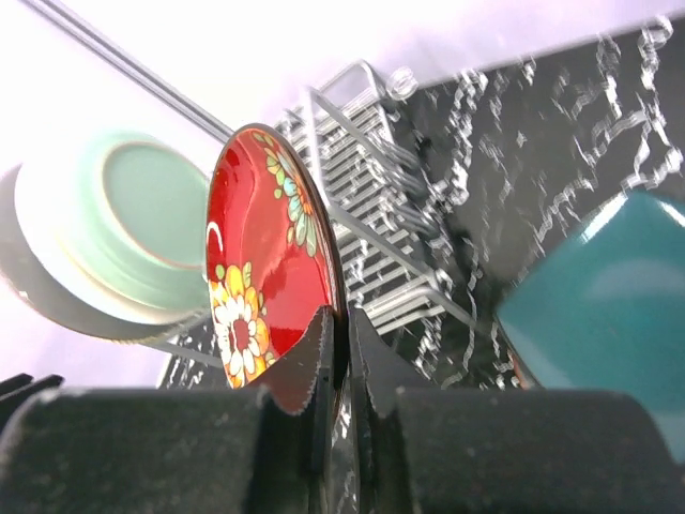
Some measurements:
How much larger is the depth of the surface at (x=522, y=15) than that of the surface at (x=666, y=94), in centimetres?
about 7.5 centimetres

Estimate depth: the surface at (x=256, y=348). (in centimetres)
about 23.4 centimetres

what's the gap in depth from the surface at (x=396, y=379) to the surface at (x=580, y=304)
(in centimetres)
about 26.9 centimetres

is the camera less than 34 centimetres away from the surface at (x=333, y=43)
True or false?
false

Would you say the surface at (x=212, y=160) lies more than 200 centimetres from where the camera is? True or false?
false

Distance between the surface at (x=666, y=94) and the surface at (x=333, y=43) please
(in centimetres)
about 42.9 centimetres

